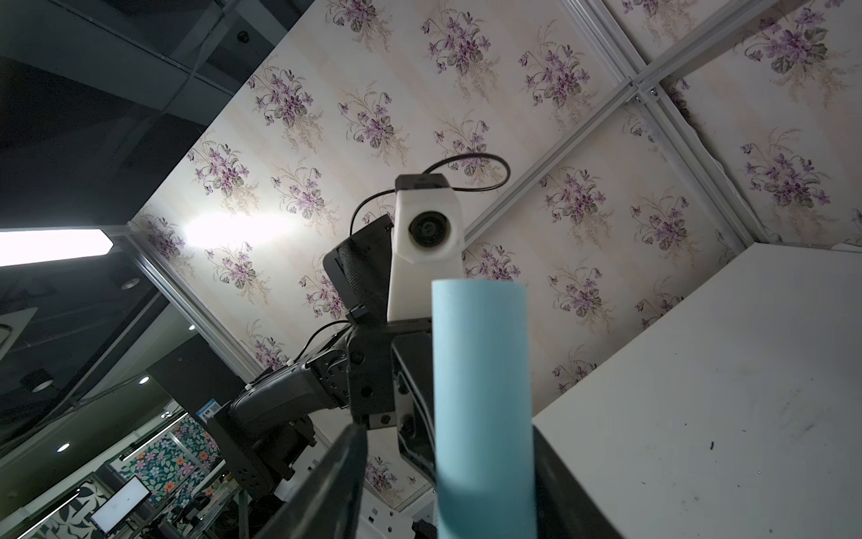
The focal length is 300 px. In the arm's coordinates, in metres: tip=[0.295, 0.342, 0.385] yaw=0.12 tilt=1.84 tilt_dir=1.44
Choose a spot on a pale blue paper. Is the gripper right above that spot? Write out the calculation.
Pale blue paper: at (483, 403)
Where the gripper would land: below the image
Offset right in the image ≈ 0.024 m
Offset up in the image ≈ -0.021 m (as if seen from straight overhead; perspective puts the point's pixel above the landing spot)
Image right, in the arm's axes = (cos(yaw), sin(yaw)) = (cos(0.12), sin(0.12)) = (0.993, 0.120)
Image up, in the arm's axes = (-sin(yaw), cos(yaw)) = (-0.120, 0.993)
Move = offset right × image right + offset up × image up = 0.024 × (0.993, 0.120) + (-0.021) × (-0.120, 0.993) = (0.026, -0.018) m
Goal = tip + move = (0.295, 0.342) + (0.026, -0.018) = (0.321, 0.324) m
Length of the move = √(0.026² + (-0.018)²) = 0.032 m
Lined up (within 0.02 m)? 0.032 ≥ 0.02, so no
